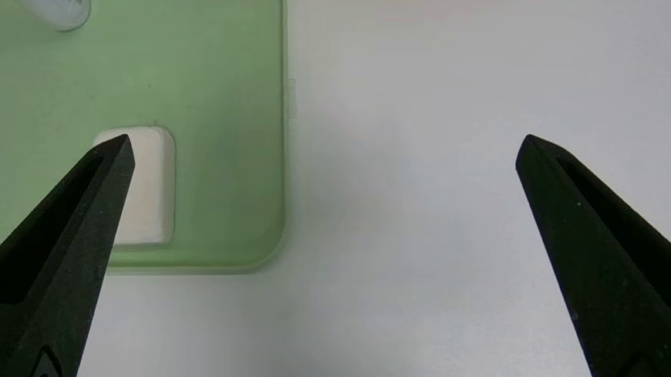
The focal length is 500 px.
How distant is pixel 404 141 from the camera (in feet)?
1.164

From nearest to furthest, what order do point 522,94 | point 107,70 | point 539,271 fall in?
1. point 539,271
2. point 522,94
3. point 107,70

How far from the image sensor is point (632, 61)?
0.347 meters

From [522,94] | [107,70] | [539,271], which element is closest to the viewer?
[539,271]

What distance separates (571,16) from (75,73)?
38.2 cm

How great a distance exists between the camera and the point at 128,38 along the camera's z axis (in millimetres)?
397

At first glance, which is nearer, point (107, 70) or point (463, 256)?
point (463, 256)

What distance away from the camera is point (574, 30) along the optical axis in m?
0.355

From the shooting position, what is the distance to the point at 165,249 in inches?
14.17

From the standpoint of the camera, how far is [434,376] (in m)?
0.324

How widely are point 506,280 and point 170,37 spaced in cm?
30.7

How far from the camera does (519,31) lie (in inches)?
14.16

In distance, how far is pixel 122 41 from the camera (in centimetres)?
39.7

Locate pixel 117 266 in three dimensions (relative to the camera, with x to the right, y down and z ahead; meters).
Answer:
(-0.164, 0.059, 0.362)

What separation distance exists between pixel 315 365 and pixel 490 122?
200 mm

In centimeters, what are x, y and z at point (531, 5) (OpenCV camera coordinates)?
(13.5, -12.9, 36.2)

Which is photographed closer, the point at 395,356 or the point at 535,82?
the point at 395,356

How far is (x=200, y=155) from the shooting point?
0.370 metres

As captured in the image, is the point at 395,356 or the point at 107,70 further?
the point at 107,70

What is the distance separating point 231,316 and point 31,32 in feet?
1.008

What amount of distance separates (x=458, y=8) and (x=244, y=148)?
185 millimetres

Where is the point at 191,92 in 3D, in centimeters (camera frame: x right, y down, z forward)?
(-11.3, -7.6, 38.1)

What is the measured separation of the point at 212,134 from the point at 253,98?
0.041m
